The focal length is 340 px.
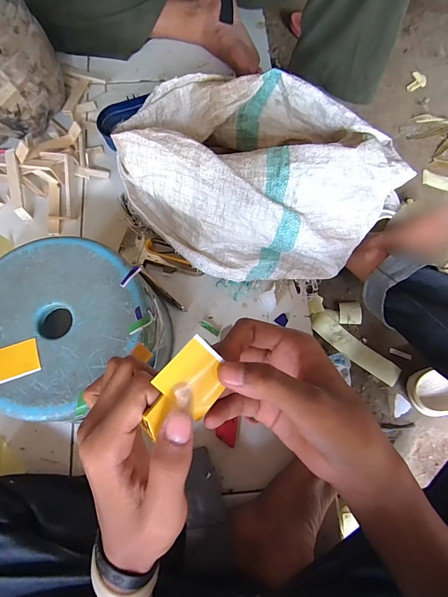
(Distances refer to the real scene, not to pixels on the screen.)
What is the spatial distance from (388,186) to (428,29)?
0.89 m

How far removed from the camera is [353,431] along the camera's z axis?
0.693 ft

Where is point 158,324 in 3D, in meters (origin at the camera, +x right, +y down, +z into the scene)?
(-0.090, 0.036, 0.470)

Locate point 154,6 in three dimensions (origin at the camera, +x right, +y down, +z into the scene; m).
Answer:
(-0.146, -0.612, 0.710)

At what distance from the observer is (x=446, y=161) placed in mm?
883

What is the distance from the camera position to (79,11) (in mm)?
685

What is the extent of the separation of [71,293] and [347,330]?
1.744 ft

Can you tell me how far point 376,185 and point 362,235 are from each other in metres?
0.10

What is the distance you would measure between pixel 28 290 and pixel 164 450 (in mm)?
335

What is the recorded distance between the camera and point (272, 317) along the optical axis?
0.59 m

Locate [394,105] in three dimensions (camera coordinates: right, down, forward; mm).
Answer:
(460, -523, 918)

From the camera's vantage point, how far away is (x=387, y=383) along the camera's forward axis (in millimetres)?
662

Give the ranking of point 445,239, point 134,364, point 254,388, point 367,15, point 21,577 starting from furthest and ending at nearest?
point 445,239 > point 367,15 > point 21,577 > point 134,364 > point 254,388

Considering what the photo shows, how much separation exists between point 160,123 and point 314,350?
48.3 cm

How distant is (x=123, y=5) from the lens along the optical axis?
0.70m

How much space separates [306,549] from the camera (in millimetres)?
446

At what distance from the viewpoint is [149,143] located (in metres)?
0.46

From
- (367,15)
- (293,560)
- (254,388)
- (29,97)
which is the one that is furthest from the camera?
(29,97)

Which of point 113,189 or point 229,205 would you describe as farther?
point 113,189

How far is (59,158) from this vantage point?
605mm

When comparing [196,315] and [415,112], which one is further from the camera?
[415,112]

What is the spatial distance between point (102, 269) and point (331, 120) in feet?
1.56
